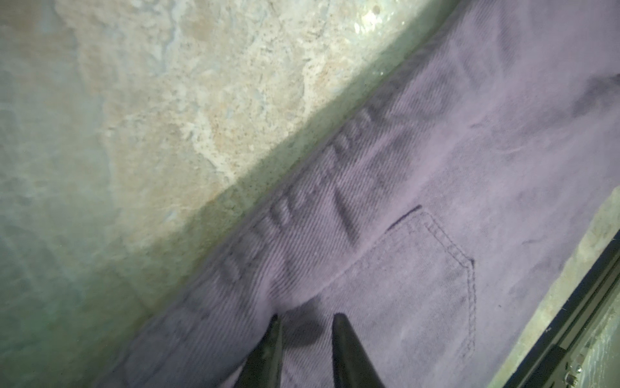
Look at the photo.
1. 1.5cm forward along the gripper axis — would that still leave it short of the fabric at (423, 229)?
yes
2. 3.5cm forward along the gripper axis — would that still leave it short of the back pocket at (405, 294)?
no
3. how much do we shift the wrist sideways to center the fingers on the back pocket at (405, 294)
right: 2.1in
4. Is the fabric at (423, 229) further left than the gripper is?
no
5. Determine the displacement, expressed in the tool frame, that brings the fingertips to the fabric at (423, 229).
right: 2.4in / up: 0.9in / forward: 1.2in
